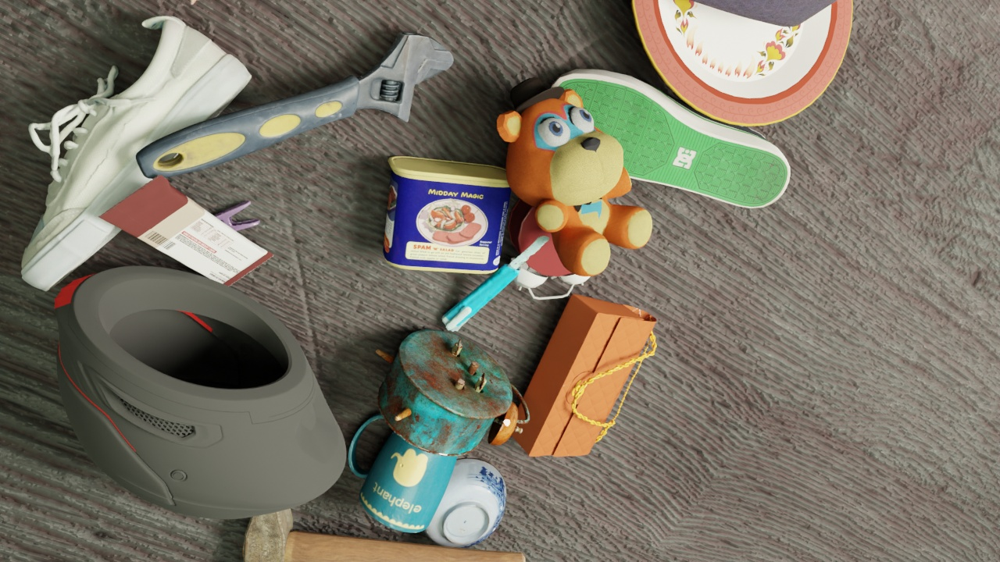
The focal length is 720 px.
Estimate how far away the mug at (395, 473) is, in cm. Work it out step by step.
Endpoints: (349, 448), (441, 499)
Actual span ≈ 11.1 cm
Span in pixels = √((441 - 349)² + (499 - 448)²) = 105 px
Distance from the camera = focal length · actual span / span in pixels = 720 · 11.1 / 105 = 76.1 cm
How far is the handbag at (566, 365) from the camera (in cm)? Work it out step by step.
Endpoints: (616, 303), (543, 456)
Actual span ≈ 18.2 cm
Span in pixels = √((616 - 543)² + (456 - 303)²) = 170 px
Distance from the camera = focal length · actual span / span in pixels = 720 · 18.2 / 170 = 77.1 cm
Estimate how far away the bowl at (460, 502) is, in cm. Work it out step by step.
Endpoints: (489, 463), (451, 547)
Actual span ≈ 10.3 cm
Span in pixels = √((489 - 451)² + (547 - 463)²) = 92 px
Distance from the camera = focal length · actual span / span in pixels = 720 · 10.3 / 92 = 80.6 cm
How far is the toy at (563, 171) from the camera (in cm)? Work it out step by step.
Endpoints: (528, 98), (600, 273)
Actual span ≈ 16.5 cm
Span in pixels = √((600 - 528)² + (273 - 98)²) = 189 px
Distance from the camera = focal length · actual span / span in pixels = 720 · 16.5 / 189 = 62.9 cm
